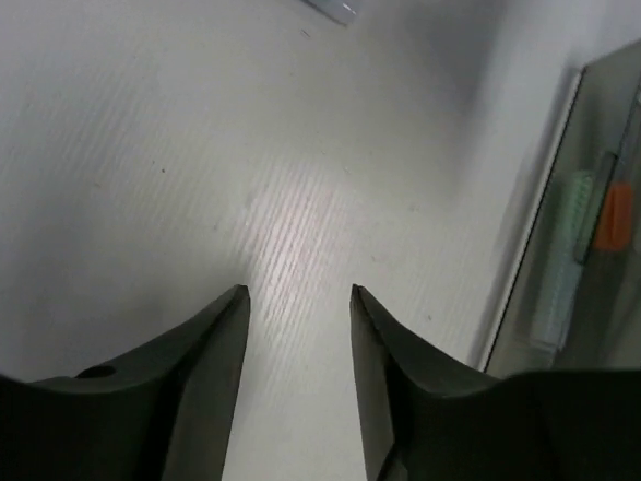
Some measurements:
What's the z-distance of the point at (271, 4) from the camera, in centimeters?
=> Its depth is about 24.5 centimeters.
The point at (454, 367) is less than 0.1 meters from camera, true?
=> Yes.
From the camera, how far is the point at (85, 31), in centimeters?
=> The depth is 21.6 centimeters.
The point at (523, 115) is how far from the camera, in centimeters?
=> The camera is 29.7 centimeters from the point at (523, 115).
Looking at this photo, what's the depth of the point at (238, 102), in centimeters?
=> The depth is 23.8 centimeters.
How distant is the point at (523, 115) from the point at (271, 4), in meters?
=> roughly 0.183 meters
